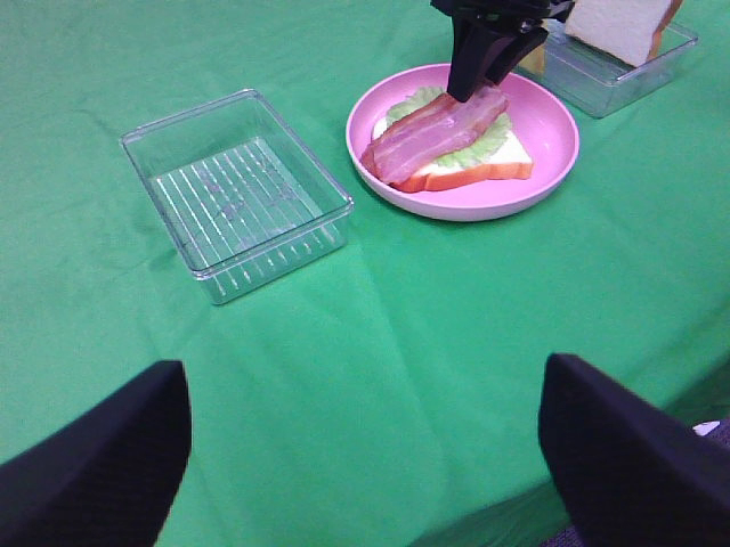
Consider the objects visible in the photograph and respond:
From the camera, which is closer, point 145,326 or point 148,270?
point 145,326

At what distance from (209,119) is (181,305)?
0.627 feet

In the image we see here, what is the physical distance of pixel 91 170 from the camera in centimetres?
54.5

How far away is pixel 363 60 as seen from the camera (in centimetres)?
65.5

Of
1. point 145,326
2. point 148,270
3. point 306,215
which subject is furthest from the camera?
point 306,215

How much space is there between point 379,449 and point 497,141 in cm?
29.2

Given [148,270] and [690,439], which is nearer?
[690,439]

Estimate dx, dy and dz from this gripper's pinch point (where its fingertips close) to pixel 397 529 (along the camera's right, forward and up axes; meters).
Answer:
(0.020, 0.210, -0.132)

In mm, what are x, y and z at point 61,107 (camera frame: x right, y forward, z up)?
(-326, 614, 152)

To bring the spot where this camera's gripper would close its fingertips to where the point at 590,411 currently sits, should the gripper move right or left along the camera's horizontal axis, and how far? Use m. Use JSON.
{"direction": "right", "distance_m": 0.040}

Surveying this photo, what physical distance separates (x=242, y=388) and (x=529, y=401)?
19.6cm

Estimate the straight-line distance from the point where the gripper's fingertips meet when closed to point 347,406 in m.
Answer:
0.270

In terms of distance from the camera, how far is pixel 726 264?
0.449m

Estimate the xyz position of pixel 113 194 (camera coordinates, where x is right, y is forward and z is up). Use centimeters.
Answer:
(-23.0, 52.2, 5.0)

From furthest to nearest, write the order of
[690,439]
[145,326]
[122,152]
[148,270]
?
1. [122,152]
2. [148,270]
3. [145,326]
4. [690,439]

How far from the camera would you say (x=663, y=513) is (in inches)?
3.07

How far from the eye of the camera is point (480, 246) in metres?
0.467

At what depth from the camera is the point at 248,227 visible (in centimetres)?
48.8

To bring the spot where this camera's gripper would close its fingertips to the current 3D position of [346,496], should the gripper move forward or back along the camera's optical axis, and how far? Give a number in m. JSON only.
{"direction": "forward", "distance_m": 0.223}

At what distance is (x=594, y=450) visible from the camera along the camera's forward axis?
0.321ft

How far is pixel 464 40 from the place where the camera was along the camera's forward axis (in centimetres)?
45.4

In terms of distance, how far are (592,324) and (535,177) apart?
152 mm

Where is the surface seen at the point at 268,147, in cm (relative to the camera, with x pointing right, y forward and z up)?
(-9.3, 55.5, 10.0)

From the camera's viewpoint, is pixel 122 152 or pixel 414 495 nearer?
pixel 414 495

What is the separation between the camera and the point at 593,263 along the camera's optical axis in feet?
1.485

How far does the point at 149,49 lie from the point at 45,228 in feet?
0.964

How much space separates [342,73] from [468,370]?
1.271ft
